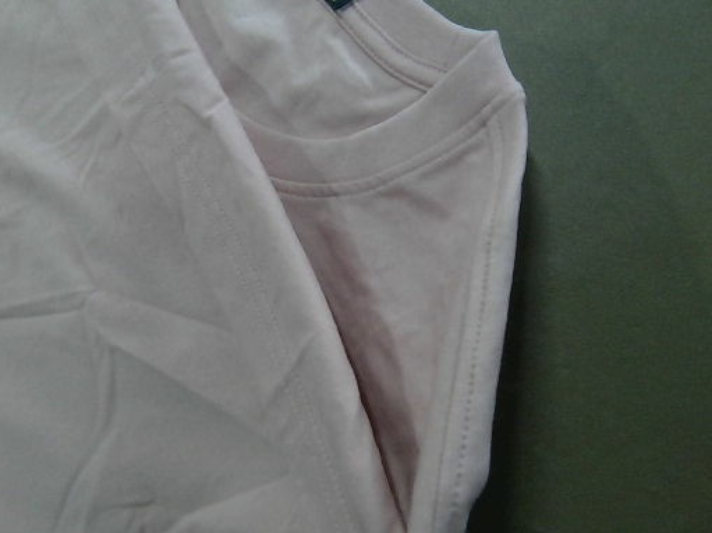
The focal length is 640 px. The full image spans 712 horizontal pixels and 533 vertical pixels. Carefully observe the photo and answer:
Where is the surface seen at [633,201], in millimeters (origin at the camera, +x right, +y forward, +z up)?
(91, 210, 21)

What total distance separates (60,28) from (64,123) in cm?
4.3

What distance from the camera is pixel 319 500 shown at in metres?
0.207

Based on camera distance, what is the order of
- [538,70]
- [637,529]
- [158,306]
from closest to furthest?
[637,529]
[538,70]
[158,306]

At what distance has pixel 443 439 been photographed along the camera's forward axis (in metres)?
0.180

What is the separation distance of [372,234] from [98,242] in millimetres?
116

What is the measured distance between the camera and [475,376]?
0.615 feet

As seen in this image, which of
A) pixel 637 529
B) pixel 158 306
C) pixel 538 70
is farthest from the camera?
pixel 158 306

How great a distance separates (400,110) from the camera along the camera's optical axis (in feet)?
0.760

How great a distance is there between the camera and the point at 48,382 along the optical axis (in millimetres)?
264

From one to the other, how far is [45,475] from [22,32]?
0.190 m

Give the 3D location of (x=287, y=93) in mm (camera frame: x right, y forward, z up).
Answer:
(-26, 246, 66)

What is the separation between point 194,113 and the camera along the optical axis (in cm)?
24.1

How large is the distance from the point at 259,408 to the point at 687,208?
0.160 meters

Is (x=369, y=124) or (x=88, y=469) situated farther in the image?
(x=88, y=469)

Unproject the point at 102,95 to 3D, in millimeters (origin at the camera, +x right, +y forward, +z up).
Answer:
(-104, 265, 71)

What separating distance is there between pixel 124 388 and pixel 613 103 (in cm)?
20.9

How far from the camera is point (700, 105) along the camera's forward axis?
208 mm

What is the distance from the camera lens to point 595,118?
0.216m

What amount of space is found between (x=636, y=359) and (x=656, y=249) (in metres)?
0.036

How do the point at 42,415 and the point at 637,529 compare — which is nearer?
the point at 637,529

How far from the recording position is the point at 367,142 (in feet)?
0.769

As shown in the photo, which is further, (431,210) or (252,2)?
(252,2)
